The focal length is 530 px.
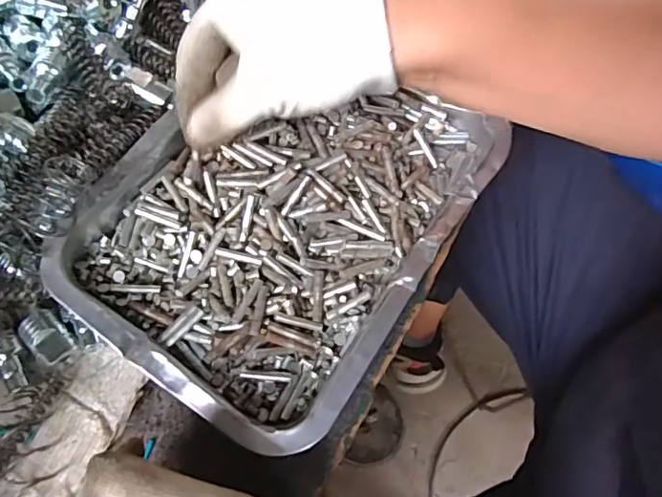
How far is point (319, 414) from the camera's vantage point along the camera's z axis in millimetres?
262

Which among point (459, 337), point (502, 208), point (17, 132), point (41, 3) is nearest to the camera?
point (17, 132)

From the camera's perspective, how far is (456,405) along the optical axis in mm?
864

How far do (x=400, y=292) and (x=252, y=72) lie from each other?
13.8 cm

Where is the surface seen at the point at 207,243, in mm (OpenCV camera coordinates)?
(-71, -3, 301)

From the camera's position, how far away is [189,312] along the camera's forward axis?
0.920ft

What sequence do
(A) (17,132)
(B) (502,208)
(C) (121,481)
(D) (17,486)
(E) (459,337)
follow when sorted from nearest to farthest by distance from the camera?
(C) (121,481) < (D) (17,486) < (A) (17,132) < (B) (502,208) < (E) (459,337)

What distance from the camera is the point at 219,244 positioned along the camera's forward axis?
0.301m

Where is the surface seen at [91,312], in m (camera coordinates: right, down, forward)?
(-0.124, 0.033, 0.268)

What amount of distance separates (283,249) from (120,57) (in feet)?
0.561

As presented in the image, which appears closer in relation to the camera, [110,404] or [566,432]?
[110,404]

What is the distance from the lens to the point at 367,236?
1.011 ft

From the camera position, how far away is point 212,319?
0.923 feet

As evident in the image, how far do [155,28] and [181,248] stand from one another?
17.5 cm

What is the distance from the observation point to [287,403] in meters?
0.277

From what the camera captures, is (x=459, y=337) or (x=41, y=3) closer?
(x=41, y=3)

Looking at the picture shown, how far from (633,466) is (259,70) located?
0.868ft

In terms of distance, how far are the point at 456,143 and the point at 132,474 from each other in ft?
0.874

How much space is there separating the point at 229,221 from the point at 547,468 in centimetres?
28.4

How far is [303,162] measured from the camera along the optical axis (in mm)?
310

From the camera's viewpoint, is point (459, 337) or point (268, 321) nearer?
point (268, 321)

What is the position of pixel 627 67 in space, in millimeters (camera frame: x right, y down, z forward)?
(144, -88, 273)

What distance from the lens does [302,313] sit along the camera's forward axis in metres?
0.293
